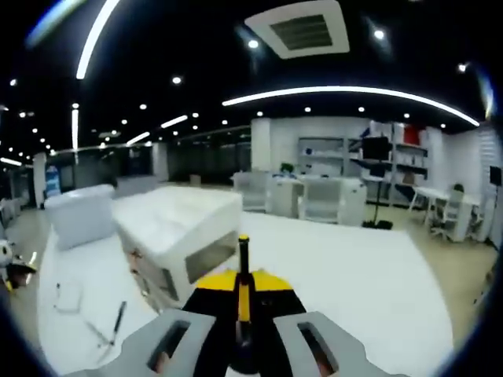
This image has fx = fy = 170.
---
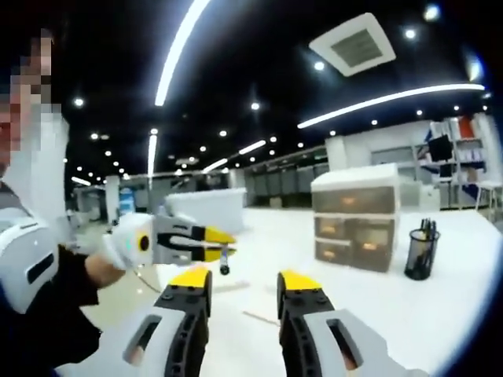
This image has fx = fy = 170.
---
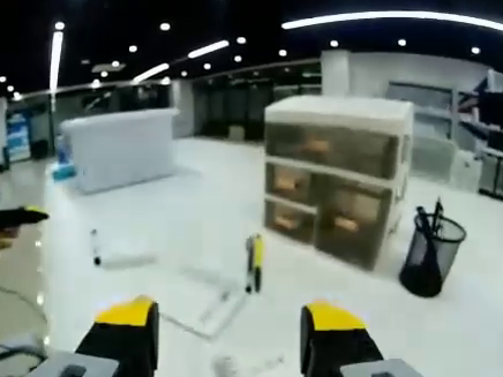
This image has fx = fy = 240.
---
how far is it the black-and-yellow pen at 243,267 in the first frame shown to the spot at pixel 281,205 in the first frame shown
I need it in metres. 2.53 metres.
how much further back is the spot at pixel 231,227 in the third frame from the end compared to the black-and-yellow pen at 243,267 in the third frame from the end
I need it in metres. 0.15 metres.
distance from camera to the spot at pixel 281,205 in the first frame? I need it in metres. 2.57 metres.
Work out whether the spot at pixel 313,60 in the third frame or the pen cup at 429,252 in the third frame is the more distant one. The spot at pixel 313,60 in the third frame.
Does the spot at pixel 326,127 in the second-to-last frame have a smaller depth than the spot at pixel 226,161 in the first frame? Yes.
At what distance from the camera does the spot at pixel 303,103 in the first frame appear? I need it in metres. 3.93 metres.
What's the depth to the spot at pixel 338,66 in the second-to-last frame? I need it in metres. 1.42 metres.
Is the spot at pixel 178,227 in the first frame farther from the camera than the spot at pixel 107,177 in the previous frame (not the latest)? No.
